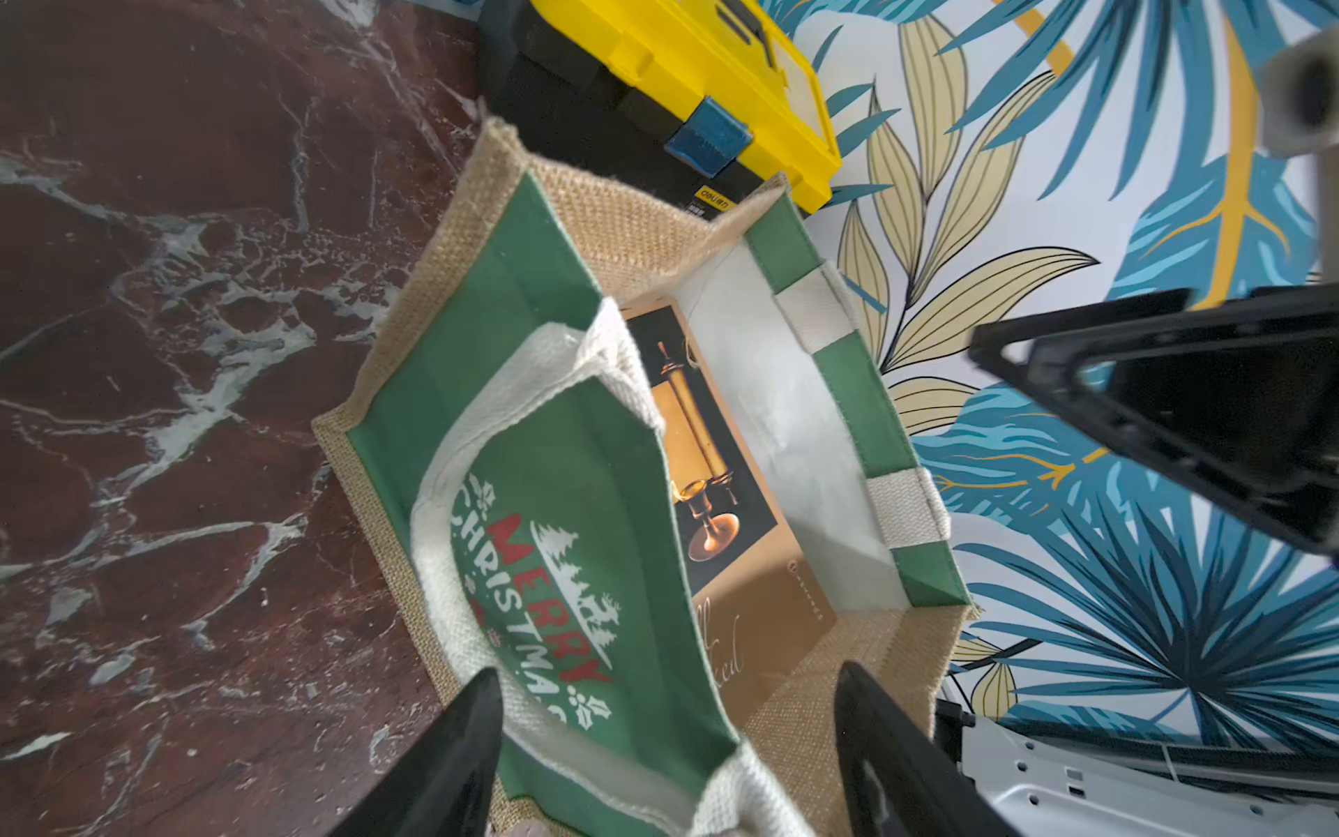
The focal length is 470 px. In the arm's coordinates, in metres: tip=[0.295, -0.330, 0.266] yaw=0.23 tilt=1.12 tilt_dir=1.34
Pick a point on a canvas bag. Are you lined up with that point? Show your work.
Canvas bag: pixel (495, 420)
Going straight down, the gripper lands at: (364, 675)
Error right in the image: about -0.025 m, after correcting for the viewing angle (in raw pixels, the point is right of the landing spot)
Error up in the image: about 0.067 m
Image right, in the arm's axes = (cos(yaw), sin(yaw)) = (cos(0.23), sin(0.23)) = (0.974, 0.228)
Image up, in the arm's axes = (-sin(yaw), cos(yaw)) = (-0.228, 0.974)
Move = error right * image right + error up * image up = -0.025 * (0.974, 0.228) + 0.067 * (-0.228, 0.974) = (-0.040, 0.060) m
Goal = tip + move = (0.295, -0.330) + (-0.040, 0.060) = (0.255, -0.270) m
Length of the move = sqrt((-0.040)^2 + 0.060^2) = 0.072 m
Lined up (within 0.02 m)? 0.072 >= 0.02, so no
